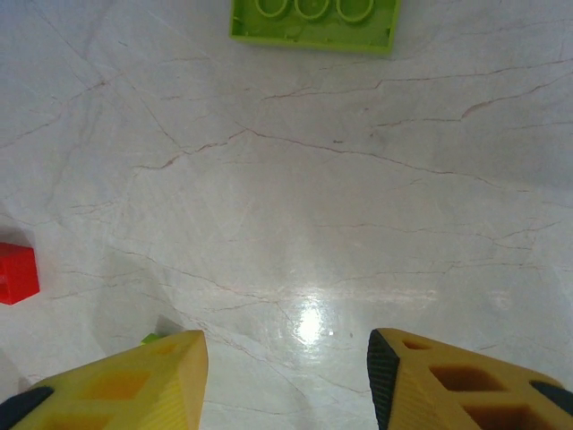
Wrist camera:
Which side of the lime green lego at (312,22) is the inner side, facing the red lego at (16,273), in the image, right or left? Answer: left
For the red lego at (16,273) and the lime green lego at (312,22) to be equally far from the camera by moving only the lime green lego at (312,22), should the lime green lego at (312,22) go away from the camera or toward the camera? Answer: away from the camera
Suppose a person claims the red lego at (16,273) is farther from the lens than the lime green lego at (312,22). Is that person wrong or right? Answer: right
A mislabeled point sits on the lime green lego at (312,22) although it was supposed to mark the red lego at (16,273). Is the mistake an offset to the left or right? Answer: right
